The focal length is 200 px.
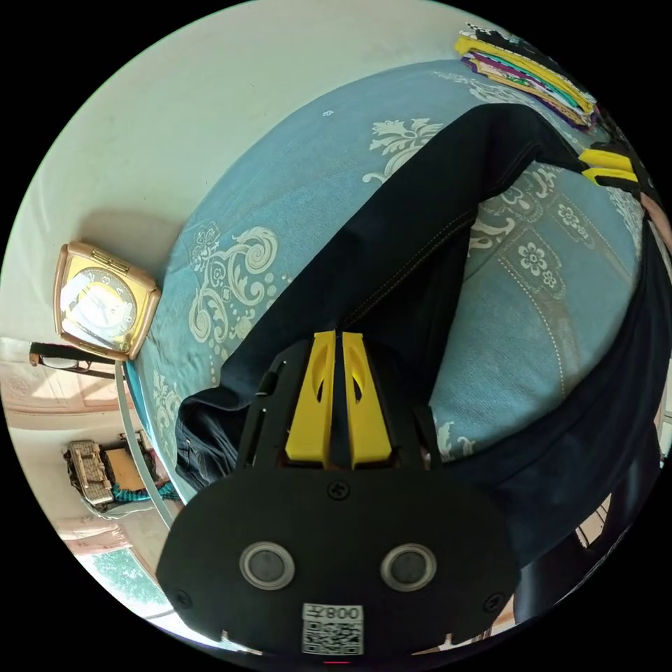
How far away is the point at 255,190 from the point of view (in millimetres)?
339

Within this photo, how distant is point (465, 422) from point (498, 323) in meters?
0.125

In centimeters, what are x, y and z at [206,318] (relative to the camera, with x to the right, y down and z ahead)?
(-29.2, -5.2, 37.2)

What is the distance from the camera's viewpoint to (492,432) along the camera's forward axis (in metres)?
0.180

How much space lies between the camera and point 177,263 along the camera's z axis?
0.448 m

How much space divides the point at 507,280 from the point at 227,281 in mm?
470

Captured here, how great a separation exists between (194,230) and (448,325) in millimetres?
665

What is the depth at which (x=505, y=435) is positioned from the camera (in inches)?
6.75

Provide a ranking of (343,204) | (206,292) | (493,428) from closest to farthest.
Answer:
(493,428), (343,204), (206,292)

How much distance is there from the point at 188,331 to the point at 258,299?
0.252 m

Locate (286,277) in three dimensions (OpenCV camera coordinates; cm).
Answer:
(-8.4, -10.3, 29.6)

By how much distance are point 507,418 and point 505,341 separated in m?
0.095

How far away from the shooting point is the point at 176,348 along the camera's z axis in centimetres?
42.4

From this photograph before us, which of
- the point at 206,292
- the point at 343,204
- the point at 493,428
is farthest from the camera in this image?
the point at 206,292

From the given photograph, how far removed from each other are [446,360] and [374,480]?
19.8cm

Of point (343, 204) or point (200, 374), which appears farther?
point (200, 374)

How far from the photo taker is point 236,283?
339 millimetres

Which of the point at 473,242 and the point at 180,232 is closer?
the point at 473,242

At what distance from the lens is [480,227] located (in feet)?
0.633

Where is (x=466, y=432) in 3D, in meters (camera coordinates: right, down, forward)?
(0.155, 0.109, 0.194)

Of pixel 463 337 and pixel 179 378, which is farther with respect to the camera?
pixel 179 378

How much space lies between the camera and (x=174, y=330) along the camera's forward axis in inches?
16.97

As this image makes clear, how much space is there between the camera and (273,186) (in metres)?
0.321
